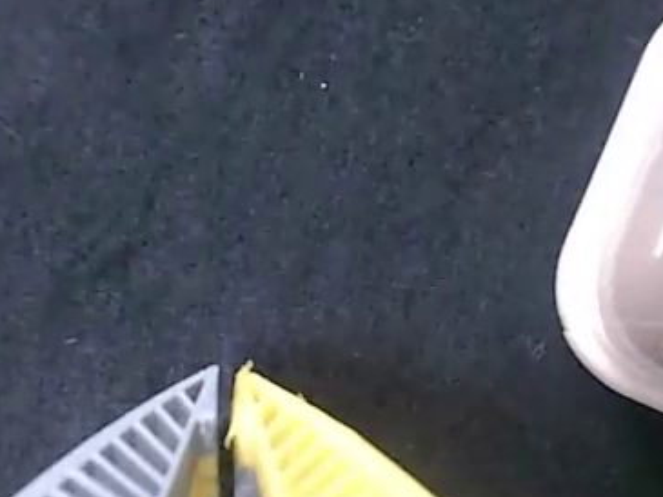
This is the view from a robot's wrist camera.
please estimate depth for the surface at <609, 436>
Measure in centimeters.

14.3 cm

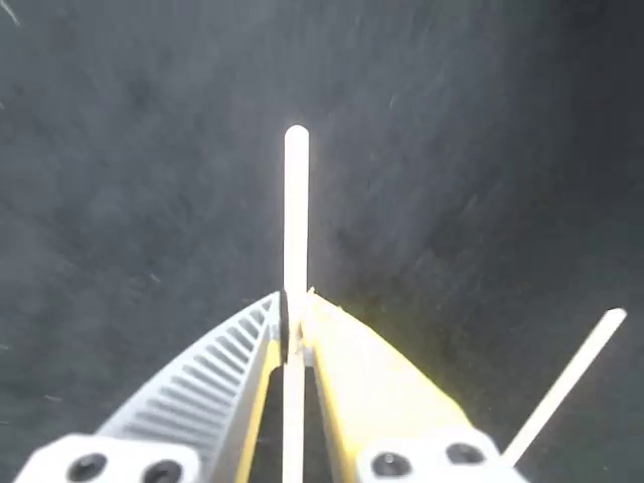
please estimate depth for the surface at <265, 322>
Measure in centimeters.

11.7 cm

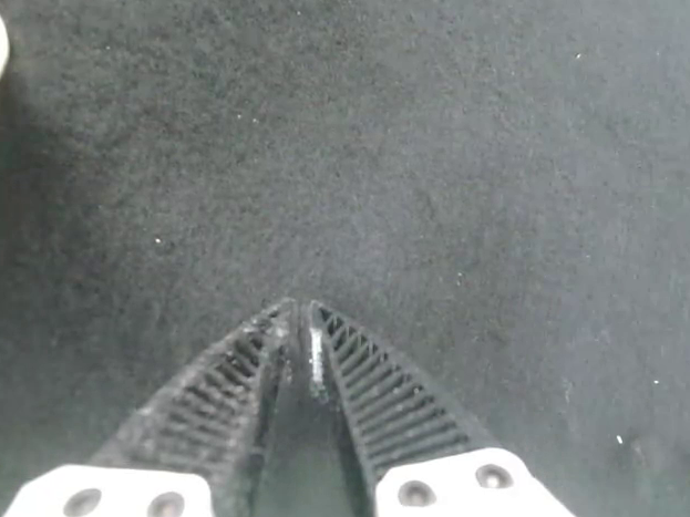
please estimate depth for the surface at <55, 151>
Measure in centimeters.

13.5 cm

